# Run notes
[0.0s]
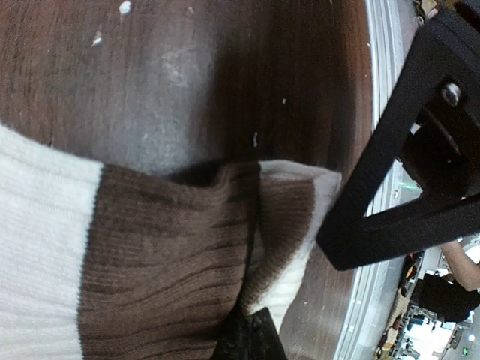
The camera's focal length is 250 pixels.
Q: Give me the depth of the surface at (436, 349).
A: Estimated at 208.4 centimetres.
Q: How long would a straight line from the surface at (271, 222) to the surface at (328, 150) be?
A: I get 6.6 centimetres.
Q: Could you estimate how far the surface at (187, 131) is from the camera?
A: Approximately 7.0 centimetres.
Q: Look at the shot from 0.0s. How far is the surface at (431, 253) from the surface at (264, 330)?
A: Roughly 103.2 centimetres in a straight line.
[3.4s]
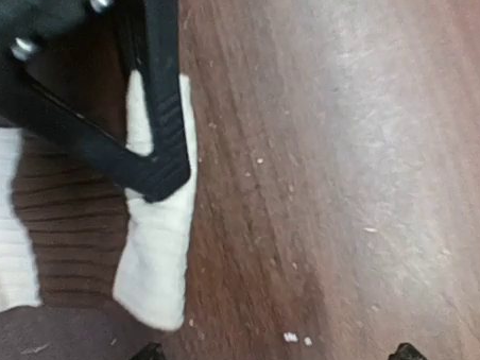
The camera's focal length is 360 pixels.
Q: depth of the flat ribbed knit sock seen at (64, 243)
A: 13.2 centimetres from the camera.
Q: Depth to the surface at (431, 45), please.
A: It's about 11.9 centimetres away.
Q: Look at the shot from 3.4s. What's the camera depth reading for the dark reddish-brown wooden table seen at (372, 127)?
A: That's 12.3 centimetres.
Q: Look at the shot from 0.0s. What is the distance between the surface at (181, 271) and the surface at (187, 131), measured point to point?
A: They're about 4.0 centimetres apart.
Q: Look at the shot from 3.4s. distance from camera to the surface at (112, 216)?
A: About 13.0 centimetres from the camera.
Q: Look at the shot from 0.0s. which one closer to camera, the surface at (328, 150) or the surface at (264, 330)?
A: The surface at (264, 330) is nearer the lens.
